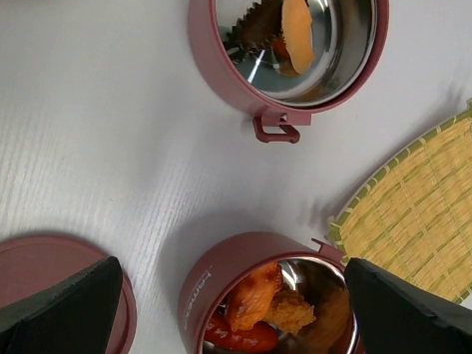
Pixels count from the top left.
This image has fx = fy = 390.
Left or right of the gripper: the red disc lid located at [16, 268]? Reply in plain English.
Hmm, left.
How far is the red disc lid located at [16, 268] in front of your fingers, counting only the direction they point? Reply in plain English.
The red disc lid located at [16, 268] is 8.1 centimetres ahead.
